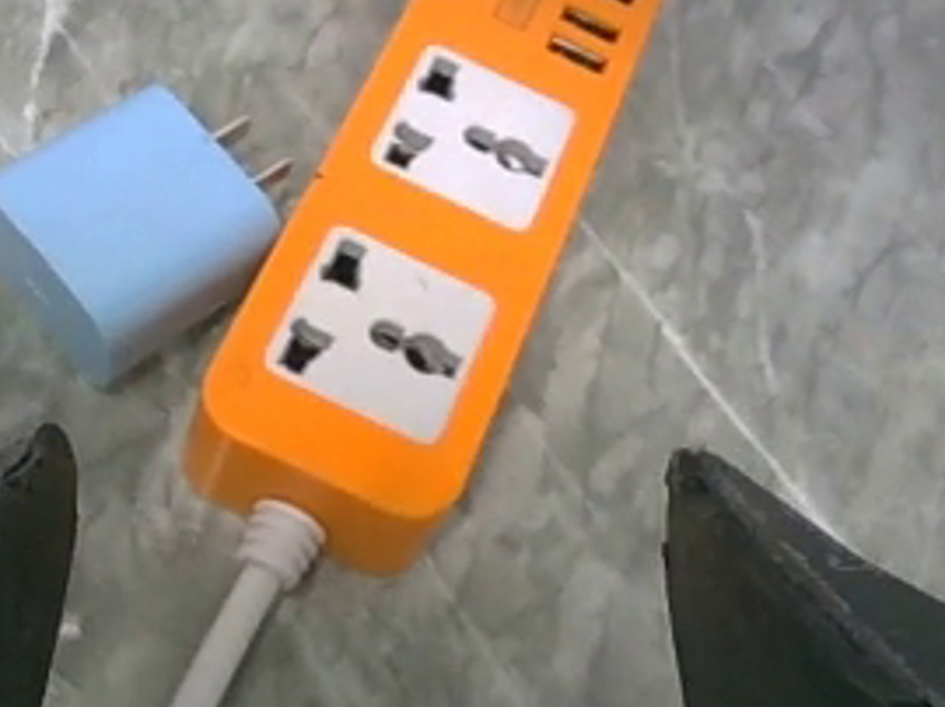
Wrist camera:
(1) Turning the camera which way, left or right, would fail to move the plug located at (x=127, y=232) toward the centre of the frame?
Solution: Right.
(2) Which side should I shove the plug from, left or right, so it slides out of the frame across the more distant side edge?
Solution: Left.
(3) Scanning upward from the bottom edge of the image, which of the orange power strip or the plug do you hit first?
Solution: The orange power strip.
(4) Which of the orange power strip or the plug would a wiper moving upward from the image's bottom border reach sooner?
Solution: The orange power strip.
